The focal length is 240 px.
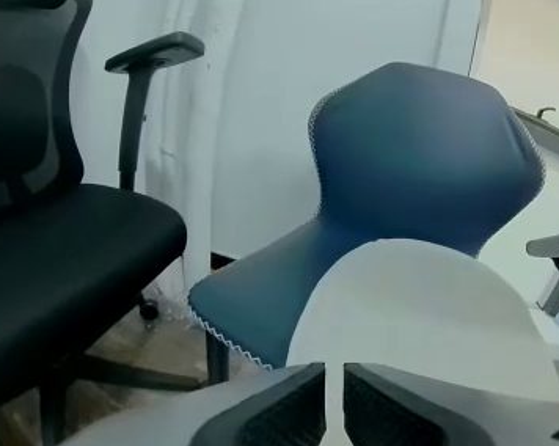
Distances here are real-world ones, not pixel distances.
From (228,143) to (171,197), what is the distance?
0.28 m

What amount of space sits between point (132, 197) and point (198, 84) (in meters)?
0.34

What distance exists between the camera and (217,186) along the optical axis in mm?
902

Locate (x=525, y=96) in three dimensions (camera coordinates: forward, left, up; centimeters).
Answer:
(60.8, -97.4, 57.6)

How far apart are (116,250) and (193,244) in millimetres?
451

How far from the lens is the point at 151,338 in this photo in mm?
654

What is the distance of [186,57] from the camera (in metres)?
0.36

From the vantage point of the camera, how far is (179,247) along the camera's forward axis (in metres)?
0.35

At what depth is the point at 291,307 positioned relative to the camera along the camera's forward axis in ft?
0.81

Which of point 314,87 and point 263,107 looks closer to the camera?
point 314,87

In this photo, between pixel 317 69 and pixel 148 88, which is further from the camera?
pixel 317 69

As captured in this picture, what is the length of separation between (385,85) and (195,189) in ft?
1.75

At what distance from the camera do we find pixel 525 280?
758 mm

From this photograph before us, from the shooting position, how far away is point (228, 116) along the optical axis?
806 millimetres

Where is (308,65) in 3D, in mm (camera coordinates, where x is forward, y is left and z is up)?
(659, -69, 480)

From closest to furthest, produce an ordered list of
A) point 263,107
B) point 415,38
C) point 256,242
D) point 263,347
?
point 263,347
point 415,38
point 263,107
point 256,242

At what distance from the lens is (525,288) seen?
767 millimetres
